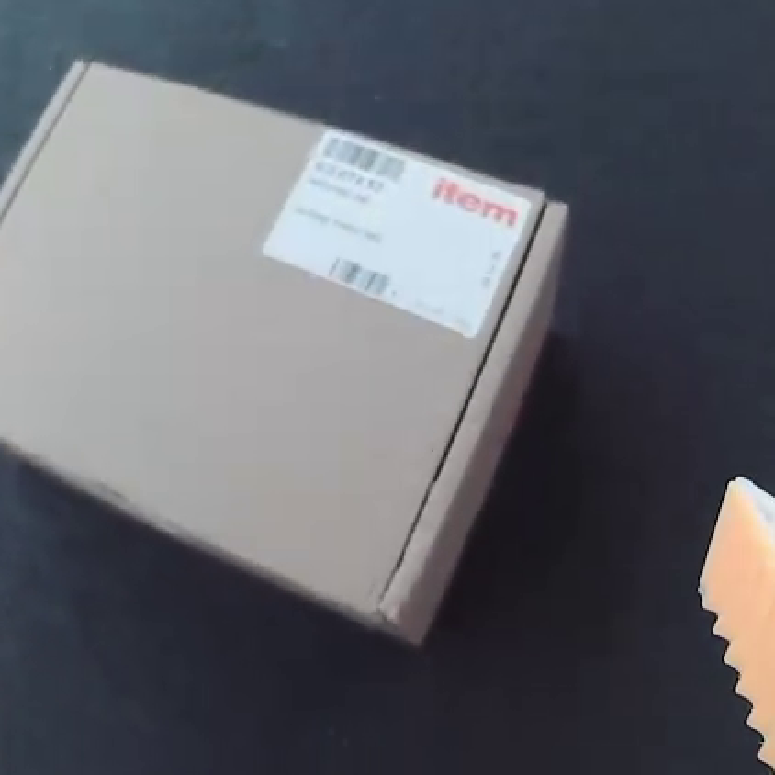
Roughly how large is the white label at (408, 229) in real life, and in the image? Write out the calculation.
True size ≈ 6.8 cm
Opposite edges: (294, 184), (505, 269)
Size in pixels = √((505 - 294)² + (269 - 184)²) = 227 px
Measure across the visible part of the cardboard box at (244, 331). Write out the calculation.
True size ≈ 12.9 cm
Opposite edges: (156, 526), (337, 130)
Size in pixels = √((337 - 156)² + (526 - 130)²) = 435 px
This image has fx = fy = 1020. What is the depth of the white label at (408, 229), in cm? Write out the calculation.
Depth = focal length × true size / size in pixels = 1020 × 6.8 / 227 = 30.6 cm
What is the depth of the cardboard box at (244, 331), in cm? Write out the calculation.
Depth = focal length × true size / size in pixels = 1020 × 12.9 / 435 = 30.2 cm
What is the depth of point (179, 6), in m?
0.45
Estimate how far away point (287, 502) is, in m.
0.27
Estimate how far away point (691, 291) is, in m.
0.36
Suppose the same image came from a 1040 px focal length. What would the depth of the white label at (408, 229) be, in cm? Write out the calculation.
Depth = focal length × true size / size in pixels = 1040 × 6.8 / 227 = 31.2 cm
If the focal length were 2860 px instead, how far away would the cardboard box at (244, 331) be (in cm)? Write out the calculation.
Depth = focal length × true size / size in pixels = 2860 × 12.9 / 435 = 84.8 cm
